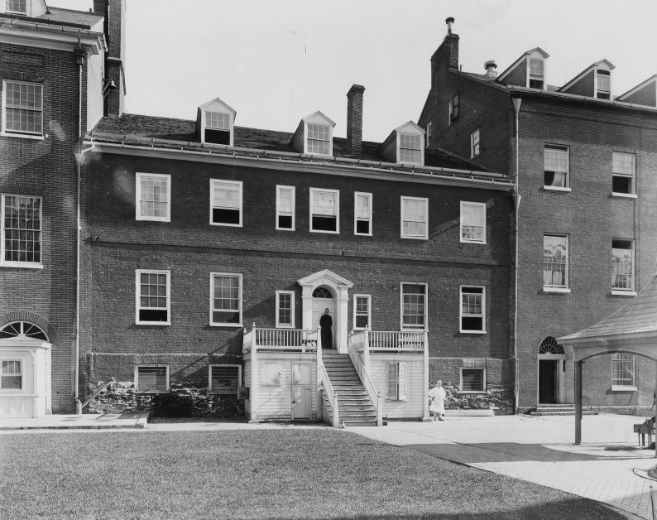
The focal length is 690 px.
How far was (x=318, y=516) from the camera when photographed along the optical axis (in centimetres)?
938

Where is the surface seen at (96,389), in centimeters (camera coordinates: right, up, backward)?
(-778, -434, -2324)

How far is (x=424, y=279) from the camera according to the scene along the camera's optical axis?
2753 centimetres

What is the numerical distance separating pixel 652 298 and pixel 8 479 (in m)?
14.3

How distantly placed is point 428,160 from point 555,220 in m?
6.01

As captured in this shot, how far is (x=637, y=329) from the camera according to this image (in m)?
16.1

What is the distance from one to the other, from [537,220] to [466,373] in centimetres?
704

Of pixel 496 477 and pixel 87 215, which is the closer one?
pixel 496 477

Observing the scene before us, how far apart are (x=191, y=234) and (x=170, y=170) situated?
242cm

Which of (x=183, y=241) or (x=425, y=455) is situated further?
(x=183, y=241)

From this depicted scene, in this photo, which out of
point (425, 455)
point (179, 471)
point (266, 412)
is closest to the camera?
point (179, 471)

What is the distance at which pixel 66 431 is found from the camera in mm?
18909

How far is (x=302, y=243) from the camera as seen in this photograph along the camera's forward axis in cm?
2623

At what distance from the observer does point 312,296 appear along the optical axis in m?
26.2

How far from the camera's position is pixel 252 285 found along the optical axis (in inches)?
1005

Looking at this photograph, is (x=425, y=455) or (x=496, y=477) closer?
(x=496, y=477)

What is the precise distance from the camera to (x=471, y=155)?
32216 mm

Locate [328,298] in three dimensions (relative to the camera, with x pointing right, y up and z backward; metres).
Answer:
(0.02, -1.47, -26.45)

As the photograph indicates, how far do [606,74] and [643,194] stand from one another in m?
5.64

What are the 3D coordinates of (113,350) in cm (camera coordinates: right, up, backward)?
(-734, -310, -2367)

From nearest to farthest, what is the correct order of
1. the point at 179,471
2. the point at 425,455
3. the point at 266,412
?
the point at 179,471 → the point at 425,455 → the point at 266,412

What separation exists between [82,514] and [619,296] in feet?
84.1

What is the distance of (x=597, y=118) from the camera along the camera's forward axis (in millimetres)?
29903
